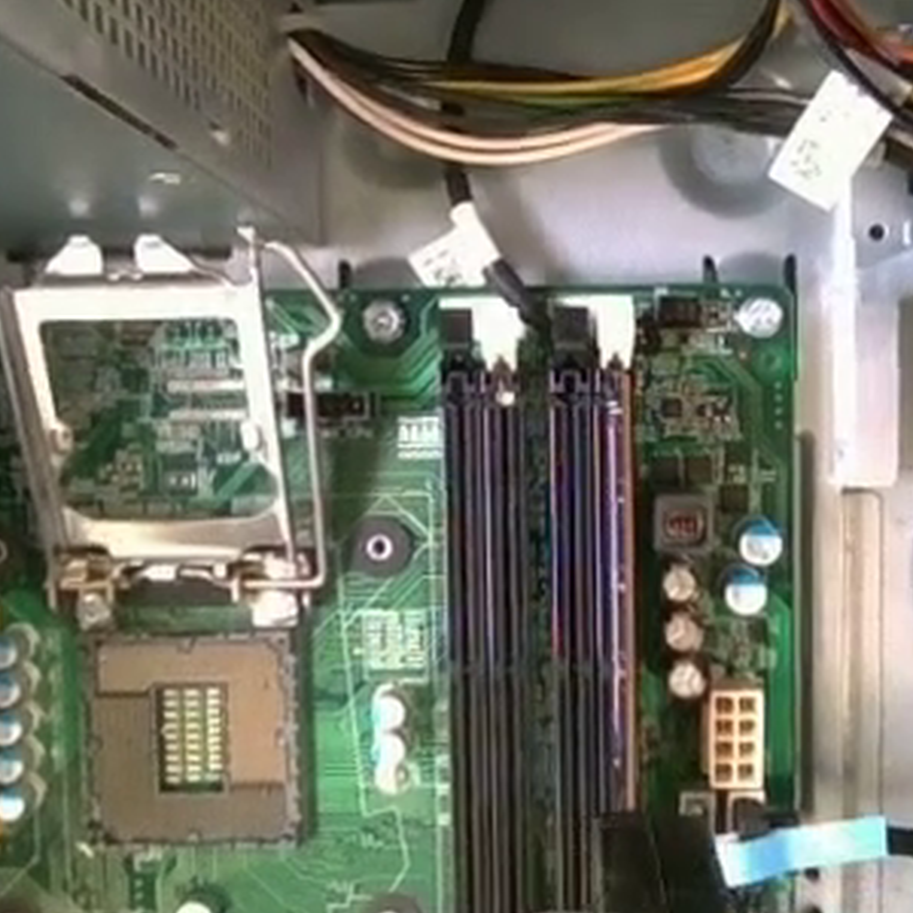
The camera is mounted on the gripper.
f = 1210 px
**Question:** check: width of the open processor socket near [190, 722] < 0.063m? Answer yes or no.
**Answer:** Yes.

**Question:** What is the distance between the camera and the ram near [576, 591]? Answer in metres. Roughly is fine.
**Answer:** About 0.23m.

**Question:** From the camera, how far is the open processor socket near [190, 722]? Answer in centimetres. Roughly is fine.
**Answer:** About 23cm.

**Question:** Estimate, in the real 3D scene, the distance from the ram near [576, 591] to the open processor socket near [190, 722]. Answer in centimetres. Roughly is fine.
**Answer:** About 8cm.

